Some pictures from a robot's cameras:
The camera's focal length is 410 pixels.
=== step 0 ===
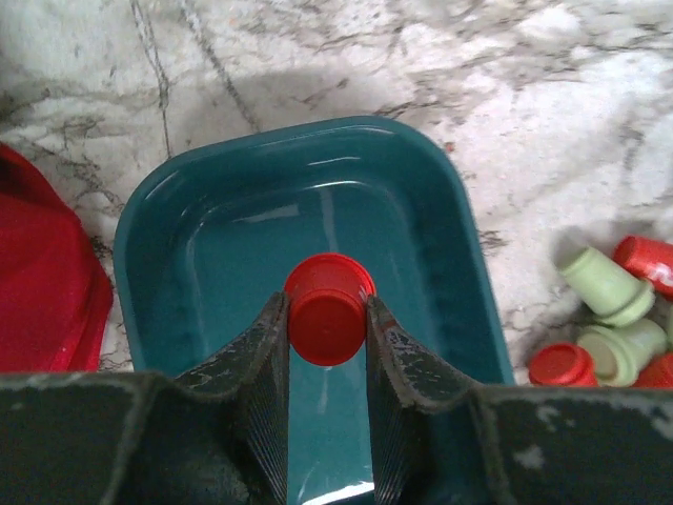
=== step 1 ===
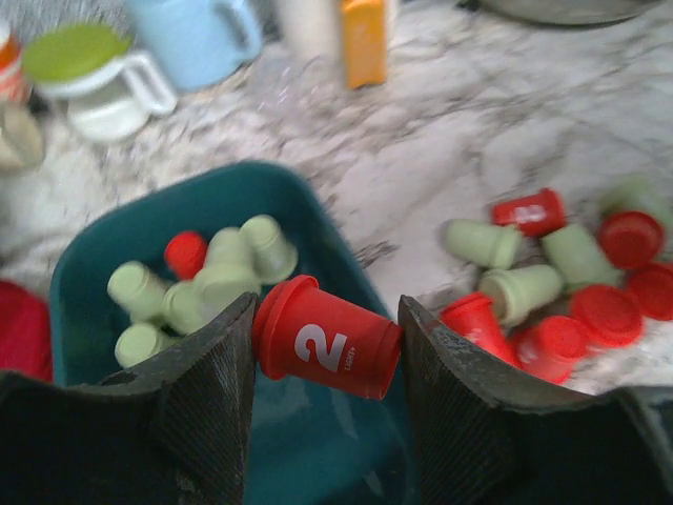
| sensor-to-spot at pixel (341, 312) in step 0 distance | 4.9 inches. |
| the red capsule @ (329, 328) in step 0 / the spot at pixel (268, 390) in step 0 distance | 1.8 inches. |
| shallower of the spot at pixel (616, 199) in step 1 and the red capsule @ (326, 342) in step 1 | The red capsule @ (326, 342) in step 1. |
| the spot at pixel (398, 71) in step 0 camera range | 10.2 inches. |
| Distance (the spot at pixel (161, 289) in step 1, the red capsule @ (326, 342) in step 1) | 7.2 inches. |
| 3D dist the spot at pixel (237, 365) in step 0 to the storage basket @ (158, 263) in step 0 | 5.9 inches. |
